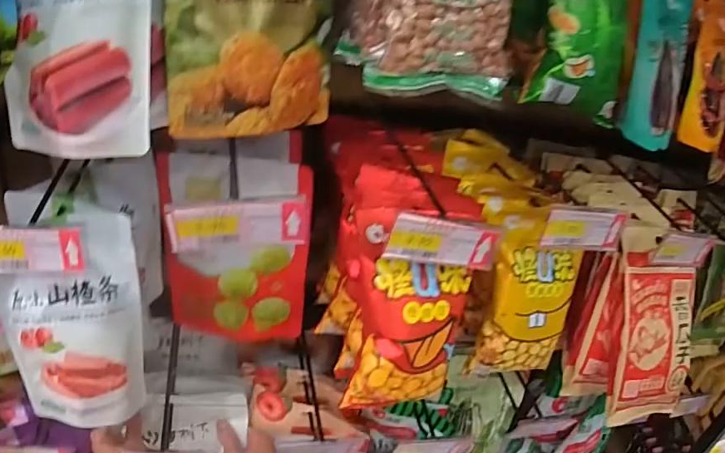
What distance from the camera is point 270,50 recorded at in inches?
15.45

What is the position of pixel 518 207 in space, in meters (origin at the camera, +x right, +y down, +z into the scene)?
(0.158, -0.022, 0.498)

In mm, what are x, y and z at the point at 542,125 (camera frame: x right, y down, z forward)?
(281, -157, 738)

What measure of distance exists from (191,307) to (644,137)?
582mm

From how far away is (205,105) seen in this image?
38.8 centimetres

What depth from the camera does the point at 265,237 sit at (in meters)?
0.377

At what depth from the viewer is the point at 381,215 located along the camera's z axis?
0.464 metres

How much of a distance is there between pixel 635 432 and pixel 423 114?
872 mm

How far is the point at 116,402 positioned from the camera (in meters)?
0.436

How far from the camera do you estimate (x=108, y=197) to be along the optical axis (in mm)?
509

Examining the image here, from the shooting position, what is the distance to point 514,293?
0.501 metres

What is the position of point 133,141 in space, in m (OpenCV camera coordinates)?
(-0.161, -0.065, 0.340)

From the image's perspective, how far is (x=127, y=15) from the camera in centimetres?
30.9

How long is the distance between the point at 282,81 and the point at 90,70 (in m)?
0.156

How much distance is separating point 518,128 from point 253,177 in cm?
41.1

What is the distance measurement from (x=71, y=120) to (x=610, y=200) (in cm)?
60.9

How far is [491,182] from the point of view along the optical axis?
554 millimetres

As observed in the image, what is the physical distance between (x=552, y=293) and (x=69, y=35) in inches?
19.60
